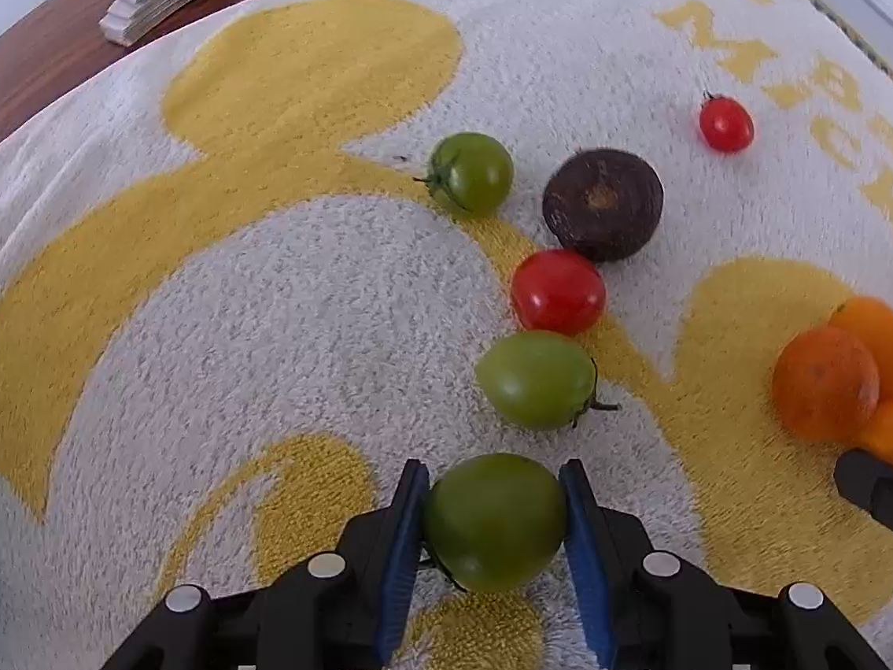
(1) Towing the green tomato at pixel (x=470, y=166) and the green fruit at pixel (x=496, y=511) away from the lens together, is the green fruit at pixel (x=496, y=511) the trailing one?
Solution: Yes.
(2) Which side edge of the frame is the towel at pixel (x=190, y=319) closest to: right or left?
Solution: Left.
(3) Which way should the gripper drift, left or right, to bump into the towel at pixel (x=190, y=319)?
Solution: Left.
